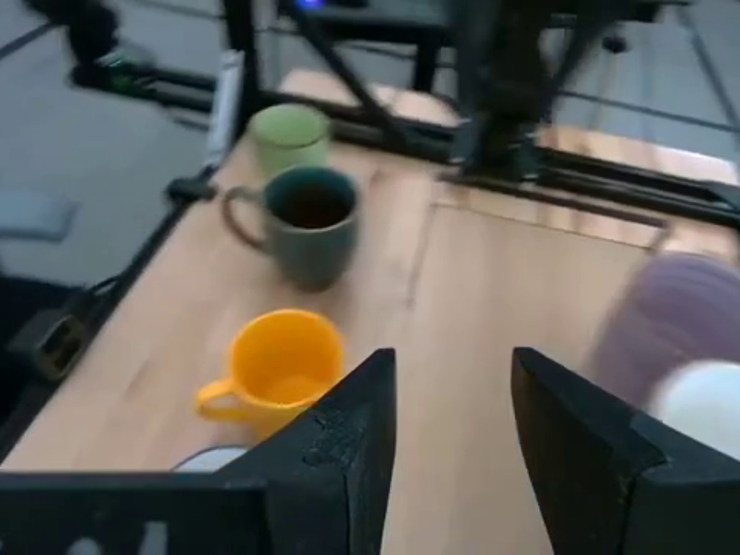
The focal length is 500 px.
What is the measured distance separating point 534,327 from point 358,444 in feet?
1.686

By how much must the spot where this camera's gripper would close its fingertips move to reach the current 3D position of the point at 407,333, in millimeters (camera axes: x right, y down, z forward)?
(21, 40, 423)

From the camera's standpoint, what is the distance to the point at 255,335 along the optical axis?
416 millimetres

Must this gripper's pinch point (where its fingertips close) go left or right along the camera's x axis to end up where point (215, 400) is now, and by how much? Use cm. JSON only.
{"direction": "left", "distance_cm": 13.8}

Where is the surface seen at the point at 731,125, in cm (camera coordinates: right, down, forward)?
(185.5, -78.1, 242.0)

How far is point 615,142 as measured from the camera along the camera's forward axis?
0.794 meters

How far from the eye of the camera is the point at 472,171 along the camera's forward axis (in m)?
0.713

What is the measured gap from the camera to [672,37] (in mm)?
3066

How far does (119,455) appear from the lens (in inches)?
17.04

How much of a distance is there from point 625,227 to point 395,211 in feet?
1.045

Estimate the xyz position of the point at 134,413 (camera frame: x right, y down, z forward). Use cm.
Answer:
(-20.5, 12.0, 45.8)

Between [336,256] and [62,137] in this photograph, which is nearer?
[336,256]

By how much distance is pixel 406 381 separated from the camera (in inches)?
19.45

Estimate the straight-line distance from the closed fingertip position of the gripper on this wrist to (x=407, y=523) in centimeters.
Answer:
35.1

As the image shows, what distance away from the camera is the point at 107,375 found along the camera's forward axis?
0.480 meters

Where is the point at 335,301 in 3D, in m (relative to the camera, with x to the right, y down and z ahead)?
(-0.036, 0.026, 0.553)

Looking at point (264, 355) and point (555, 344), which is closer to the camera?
point (264, 355)

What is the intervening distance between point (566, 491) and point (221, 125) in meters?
0.692

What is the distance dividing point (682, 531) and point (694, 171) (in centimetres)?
87.9

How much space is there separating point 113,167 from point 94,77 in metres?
1.122

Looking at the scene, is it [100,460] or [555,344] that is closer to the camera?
[100,460]

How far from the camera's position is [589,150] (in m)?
0.773

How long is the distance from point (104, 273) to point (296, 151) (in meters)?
0.292

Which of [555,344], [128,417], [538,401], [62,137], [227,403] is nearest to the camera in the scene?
[538,401]

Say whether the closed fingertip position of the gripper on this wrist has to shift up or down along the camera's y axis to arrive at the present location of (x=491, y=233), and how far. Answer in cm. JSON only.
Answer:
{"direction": "up", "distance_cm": 7.6}

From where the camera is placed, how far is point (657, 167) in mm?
754

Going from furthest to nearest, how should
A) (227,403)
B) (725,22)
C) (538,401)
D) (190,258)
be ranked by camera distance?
(725,22) > (190,258) > (227,403) > (538,401)
